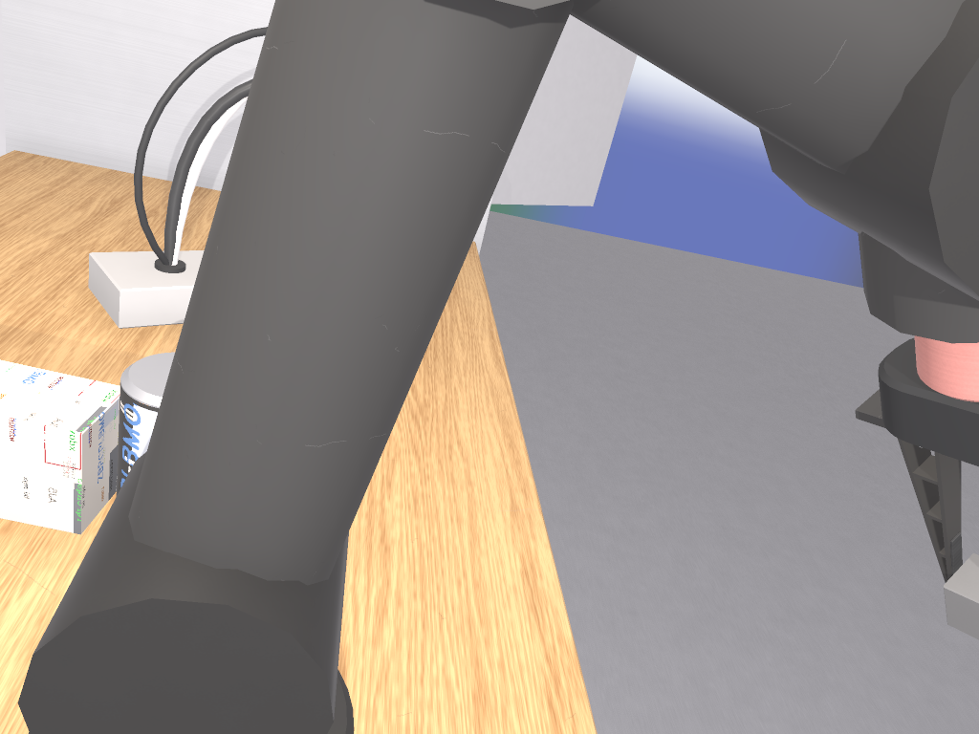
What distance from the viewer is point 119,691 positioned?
274 millimetres

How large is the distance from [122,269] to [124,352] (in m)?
0.107

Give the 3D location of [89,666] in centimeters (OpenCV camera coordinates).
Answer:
(-13.7, 10.3, 26.8)

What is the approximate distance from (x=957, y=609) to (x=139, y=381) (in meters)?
0.448

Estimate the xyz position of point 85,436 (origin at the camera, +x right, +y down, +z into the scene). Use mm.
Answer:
(-242, 42, 469)

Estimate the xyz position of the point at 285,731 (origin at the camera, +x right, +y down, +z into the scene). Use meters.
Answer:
(-0.076, 0.136, 0.292)

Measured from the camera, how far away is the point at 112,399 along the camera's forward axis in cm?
50.3

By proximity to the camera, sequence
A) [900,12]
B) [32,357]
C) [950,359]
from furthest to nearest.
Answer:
[32,357] > [950,359] > [900,12]

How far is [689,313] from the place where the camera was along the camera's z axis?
12.844 feet

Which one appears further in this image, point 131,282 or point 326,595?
point 131,282

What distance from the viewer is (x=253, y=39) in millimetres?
1119

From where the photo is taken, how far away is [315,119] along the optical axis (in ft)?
0.712

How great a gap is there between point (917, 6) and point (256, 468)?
0.239m

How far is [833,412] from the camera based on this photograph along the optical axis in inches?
124.75

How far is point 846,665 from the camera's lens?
5.899 feet

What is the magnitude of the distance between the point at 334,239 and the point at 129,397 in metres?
0.267

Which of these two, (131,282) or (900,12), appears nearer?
(900,12)

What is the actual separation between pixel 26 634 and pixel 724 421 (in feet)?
8.727

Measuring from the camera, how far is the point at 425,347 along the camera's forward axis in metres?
0.276

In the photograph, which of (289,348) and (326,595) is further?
(326,595)

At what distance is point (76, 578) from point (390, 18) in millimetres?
230

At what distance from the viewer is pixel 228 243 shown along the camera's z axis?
242mm

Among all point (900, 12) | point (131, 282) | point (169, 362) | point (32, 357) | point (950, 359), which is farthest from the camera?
point (131, 282)
